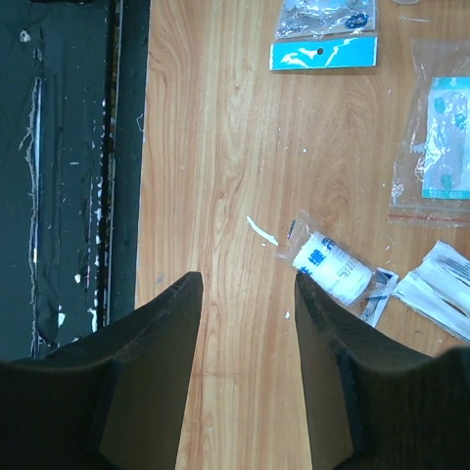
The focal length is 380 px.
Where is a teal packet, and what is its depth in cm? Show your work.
Position in the image: (319, 33)
Opposite edges: (275, 35), (376, 35)
Apparent span = 376 - 275 = 101 px
Physical span ~ 7.5 cm
Depth = focal length * physical span / apparent span = 380 * 7.5 / 101 = 28.2 cm
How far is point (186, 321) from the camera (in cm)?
12.3
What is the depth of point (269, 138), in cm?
30.6
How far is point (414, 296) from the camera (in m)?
0.286
